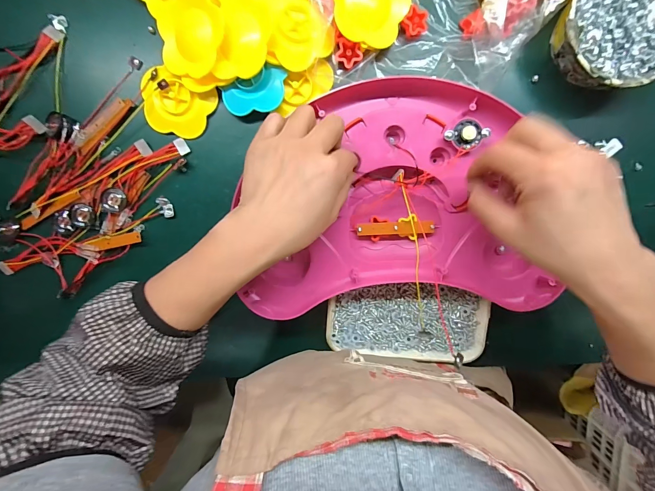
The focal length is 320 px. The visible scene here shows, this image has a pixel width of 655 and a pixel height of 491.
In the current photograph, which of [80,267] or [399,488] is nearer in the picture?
[399,488]

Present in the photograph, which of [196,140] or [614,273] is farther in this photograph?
[196,140]

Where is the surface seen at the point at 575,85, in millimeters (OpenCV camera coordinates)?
(261, -169, 334)

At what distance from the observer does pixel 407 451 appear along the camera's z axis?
0.18 meters

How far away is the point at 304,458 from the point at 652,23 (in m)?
0.47

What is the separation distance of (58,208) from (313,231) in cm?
31.0

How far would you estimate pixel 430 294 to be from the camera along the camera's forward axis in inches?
14.23

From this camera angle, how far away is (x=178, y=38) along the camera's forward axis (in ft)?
1.06

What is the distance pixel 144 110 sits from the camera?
0.34 meters

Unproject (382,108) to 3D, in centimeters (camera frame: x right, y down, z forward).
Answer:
(5.5, -13.7, 31.7)

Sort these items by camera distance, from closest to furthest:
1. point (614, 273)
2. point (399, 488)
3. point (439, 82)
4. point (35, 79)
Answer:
point (399, 488), point (614, 273), point (439, 82), point (35, 79)

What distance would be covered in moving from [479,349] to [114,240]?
435 millimetres

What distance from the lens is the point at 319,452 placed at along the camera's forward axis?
17.5 centimetres

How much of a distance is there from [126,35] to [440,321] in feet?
1.51

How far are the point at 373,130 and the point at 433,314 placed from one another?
21.2 centimetres

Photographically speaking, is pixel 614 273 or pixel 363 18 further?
pixel 363 18

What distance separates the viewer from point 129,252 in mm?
367

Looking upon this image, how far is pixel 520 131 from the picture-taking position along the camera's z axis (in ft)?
0.79

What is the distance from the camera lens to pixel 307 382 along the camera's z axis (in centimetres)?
24.4

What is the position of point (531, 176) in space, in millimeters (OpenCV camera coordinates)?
(138, -47, 215)

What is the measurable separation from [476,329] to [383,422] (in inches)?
8.85

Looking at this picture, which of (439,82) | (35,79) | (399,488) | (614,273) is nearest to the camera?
(399,488)

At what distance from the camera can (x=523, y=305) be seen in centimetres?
32.6
